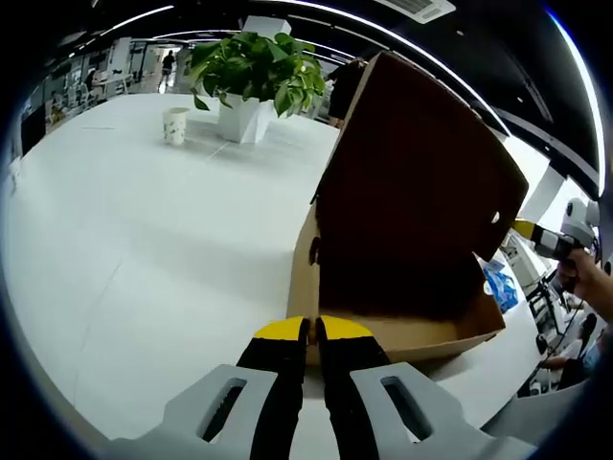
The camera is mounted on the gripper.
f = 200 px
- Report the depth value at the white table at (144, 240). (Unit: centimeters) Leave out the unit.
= 19
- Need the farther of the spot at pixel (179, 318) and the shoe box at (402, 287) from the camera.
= shoe box at (402, 287)
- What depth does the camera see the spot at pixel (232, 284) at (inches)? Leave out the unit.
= 8
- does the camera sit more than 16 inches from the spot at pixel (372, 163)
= No.
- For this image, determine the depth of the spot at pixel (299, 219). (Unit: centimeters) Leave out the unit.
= 32
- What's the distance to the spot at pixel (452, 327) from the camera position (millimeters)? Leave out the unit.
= 246
